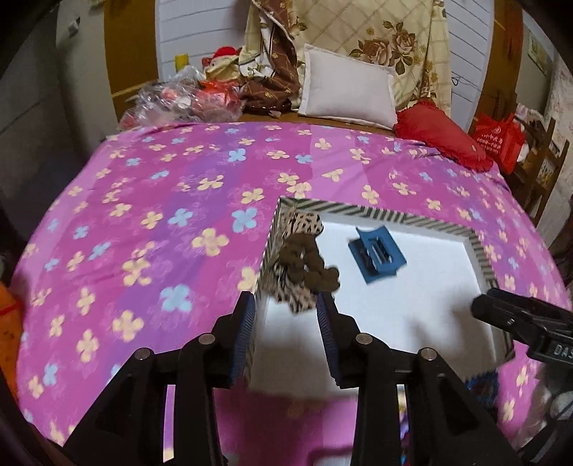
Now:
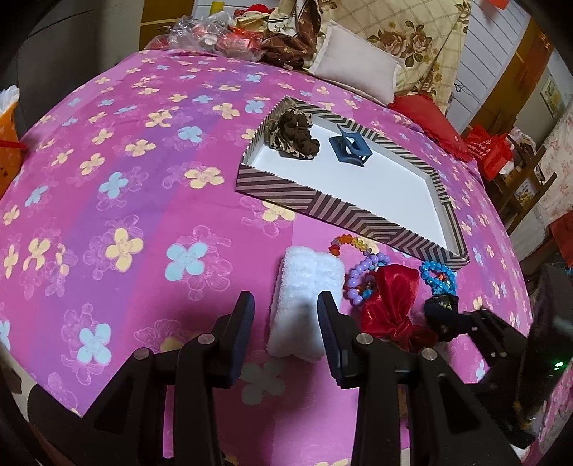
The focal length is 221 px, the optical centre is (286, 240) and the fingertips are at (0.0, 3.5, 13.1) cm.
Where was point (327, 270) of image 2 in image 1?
out of view
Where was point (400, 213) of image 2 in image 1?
[444, 322]
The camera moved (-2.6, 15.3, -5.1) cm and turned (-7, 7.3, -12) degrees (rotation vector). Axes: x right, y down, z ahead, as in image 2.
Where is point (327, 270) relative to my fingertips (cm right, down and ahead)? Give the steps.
Same point in image 1: out of view, so can't triangulate
Depth by eye ≈ 16.0 cm
Right of the camera = (x − centre x) × depth ÷ focal length = (327 − 286) × 16.0 ÷ 221 = 3.0 cm
Down from the camera = (y − centre y) × depth ÷ focal length = (270 − 240) × 16.0 ÷ 221 = 2.2 cm
Offset = (right, down, depth) − fingertips = (3.0, 2.2, 16.0) − (0.0, 3.5, 13.1) = (3.0, -1.3, 2.9) cm
Would the fingertips close on that exact spot? no
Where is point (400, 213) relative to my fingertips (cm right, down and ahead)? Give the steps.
Same point in image 1: (444, 322)
Lens distortion: too large to triangulate
Depth by eye ≈ 29.1 cm
Right of the camera ≈ 16.7 cm
Down from the camera ≈ -4.0 cm
Offset = (right, down, depth) − fingertips = (16.7, -4.0, 29.1) − (0.0, 3.5, 13.1) = (16.7, -7.5, 16.0) cm
Would the fingertips close on that exact spot? no
